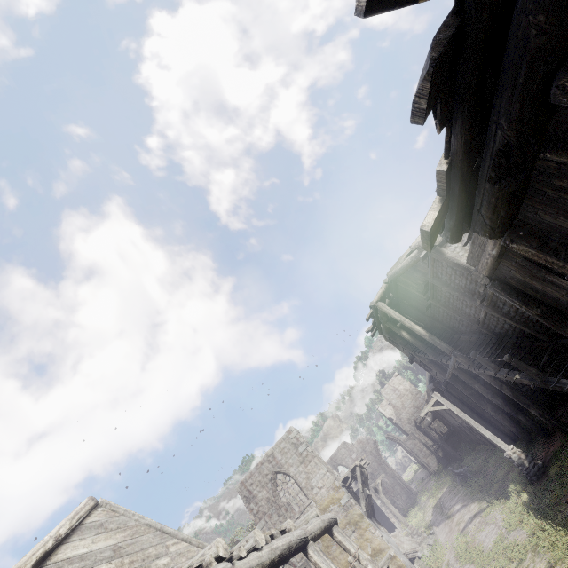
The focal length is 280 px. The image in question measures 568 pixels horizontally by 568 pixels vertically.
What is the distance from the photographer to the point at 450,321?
58.1ft

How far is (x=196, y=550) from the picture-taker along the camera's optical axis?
8.95 meters

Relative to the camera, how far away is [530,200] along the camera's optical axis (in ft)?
19.7

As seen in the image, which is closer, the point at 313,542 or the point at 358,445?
the point at 313,542

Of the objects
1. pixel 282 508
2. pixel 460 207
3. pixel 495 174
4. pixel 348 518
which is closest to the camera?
pixel 495 174

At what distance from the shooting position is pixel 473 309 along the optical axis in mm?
14789

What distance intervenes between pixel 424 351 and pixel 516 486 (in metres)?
7.41

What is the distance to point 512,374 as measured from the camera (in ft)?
40.4

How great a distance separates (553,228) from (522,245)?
308 cm

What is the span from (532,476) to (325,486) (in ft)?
40.5

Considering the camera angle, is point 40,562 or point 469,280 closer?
point 40,562

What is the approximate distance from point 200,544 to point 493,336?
52.7 feet

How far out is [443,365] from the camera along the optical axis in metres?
17.5

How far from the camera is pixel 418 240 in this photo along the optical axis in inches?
733

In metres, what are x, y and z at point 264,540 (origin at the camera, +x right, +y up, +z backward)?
(-0.52, -7.05, -7.79)

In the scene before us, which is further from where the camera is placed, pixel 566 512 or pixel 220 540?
pixel 566 512

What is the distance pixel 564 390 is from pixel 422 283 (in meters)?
8.00

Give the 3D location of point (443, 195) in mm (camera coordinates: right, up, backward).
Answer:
(2213, 1227, -3945)

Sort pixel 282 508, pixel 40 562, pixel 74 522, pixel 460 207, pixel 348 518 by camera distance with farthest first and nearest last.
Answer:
1. pixel 282 508
2. pixel 348 518
3. pixel 74 522
4. pixel 40 562
5. pixel 460 207

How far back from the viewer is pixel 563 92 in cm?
253

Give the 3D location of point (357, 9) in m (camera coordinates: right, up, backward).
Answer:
(0.58, 2.19, -2.26)

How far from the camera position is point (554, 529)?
827cm

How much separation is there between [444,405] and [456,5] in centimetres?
1647
